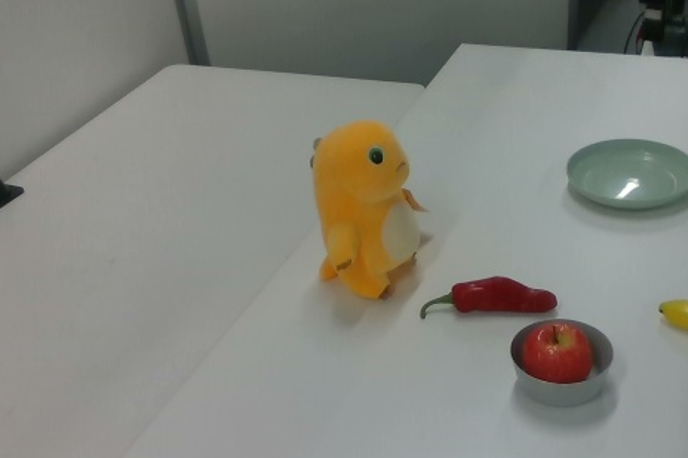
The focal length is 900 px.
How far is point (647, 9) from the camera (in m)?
0.937
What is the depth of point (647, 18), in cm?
94.3
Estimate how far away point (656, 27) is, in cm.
94.3
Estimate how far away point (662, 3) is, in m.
0.910
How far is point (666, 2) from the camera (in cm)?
92.6
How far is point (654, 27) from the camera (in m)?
0.944
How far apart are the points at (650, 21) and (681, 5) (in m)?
0.101
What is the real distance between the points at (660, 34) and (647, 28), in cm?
1.6
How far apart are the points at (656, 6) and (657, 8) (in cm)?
0.4
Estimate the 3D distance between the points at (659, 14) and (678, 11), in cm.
10.4
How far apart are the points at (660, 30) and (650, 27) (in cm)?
1.2
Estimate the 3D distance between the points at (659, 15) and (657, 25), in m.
0.012
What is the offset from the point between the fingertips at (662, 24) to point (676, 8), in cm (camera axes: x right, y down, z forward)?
2.4, -2.6, 2.6
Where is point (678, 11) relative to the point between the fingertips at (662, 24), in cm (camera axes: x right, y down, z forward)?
2.6, -2.3, 2.7
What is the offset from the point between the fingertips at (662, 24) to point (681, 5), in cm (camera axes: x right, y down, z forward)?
2.8, -2.8, 2.2
